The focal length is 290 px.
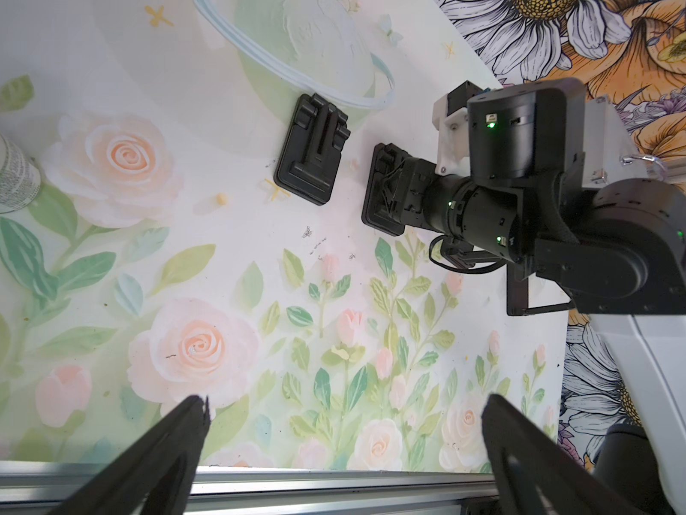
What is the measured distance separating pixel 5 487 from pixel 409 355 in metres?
0.406

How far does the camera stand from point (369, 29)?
41.4 centimetres

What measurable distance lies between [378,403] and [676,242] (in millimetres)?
338

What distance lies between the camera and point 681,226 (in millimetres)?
171

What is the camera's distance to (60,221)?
0.237 metres

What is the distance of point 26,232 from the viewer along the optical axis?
22.7cm

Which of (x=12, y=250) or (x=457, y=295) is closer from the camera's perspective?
(x=12, y=250)

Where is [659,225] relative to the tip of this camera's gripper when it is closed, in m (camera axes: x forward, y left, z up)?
(0.068, -0.183, 0.065)

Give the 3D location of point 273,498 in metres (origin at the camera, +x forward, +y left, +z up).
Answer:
(0.323, 0.075, -0.245)

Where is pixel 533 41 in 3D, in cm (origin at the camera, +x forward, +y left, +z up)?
(51.9, -35.4, 37.5)

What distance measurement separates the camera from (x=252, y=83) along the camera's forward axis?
0.322 meters

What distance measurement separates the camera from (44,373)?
0.231 metres

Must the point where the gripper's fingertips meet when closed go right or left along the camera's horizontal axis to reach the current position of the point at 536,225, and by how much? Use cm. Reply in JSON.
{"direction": "right", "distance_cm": 14.3}

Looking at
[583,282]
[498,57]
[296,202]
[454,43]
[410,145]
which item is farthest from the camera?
[498,57]

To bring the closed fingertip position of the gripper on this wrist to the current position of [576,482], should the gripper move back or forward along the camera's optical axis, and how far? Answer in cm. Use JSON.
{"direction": "back", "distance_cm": 3.2}

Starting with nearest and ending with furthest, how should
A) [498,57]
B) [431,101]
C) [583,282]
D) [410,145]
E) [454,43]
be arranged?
[583,282], [410,145], [431,101], [454,43], [498,57]

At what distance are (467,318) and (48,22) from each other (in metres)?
0.604

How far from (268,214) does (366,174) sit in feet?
0.505

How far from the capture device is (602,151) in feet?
1.495

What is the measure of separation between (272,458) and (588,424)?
0.777 m

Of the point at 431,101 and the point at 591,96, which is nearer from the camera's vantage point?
the point at 431,101

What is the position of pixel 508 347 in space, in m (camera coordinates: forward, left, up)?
(0.573, -0.330, -0.168)

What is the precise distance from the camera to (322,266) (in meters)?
0.360

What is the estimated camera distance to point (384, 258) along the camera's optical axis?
41.4cm

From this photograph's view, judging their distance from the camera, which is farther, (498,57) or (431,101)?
(498,57)

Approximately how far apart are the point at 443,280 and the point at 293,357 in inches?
10.85

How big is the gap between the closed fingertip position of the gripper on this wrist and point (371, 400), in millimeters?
326
